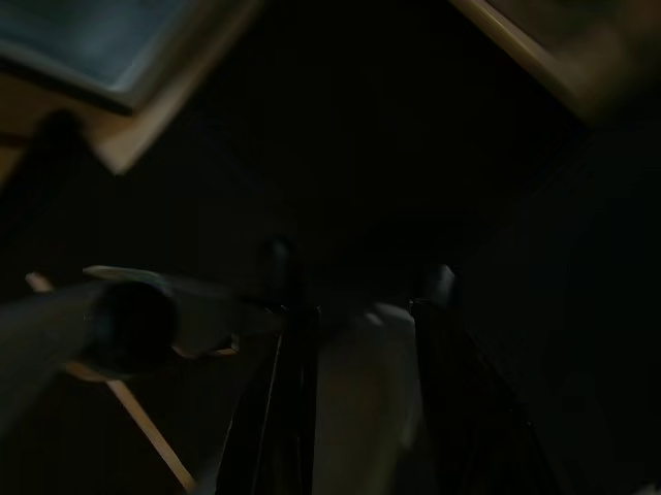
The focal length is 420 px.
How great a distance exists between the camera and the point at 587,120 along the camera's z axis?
1.801 feet

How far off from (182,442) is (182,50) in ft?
2.216

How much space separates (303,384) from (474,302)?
56.2 cm

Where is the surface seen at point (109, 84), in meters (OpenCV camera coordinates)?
(-0.362, -0.256, 0.681)

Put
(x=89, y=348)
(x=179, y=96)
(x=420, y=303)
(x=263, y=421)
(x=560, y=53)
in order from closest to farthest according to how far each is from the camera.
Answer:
(x=263, y=421), (x=420, y=303), (x=89, y=348), (x=560, y=53), (x=179, y=96)

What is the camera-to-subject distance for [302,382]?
0.249 feet

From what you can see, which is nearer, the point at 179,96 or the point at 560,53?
the point at 560,53

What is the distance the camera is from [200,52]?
0.707 metres

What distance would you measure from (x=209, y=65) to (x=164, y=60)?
2.96 inches

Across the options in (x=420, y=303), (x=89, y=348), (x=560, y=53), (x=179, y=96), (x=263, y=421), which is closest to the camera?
(x=263, y=421)

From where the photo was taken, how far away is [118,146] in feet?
2.489

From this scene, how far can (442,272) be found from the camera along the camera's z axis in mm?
607

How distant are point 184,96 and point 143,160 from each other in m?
0.136

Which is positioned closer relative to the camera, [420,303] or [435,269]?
[420,303]

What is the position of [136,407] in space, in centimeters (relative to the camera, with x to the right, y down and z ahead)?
(-34.5, 30.1, 73.7)

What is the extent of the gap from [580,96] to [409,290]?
1.125 ft

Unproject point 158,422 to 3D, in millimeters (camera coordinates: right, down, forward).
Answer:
(-302, 322, 727)

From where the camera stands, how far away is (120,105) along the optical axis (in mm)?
738

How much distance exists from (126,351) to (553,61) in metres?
0.593

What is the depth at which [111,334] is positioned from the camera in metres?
0.316

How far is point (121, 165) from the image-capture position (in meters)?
0.761

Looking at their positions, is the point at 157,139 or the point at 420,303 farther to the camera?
the point at 157,139

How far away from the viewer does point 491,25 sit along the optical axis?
55.4cm
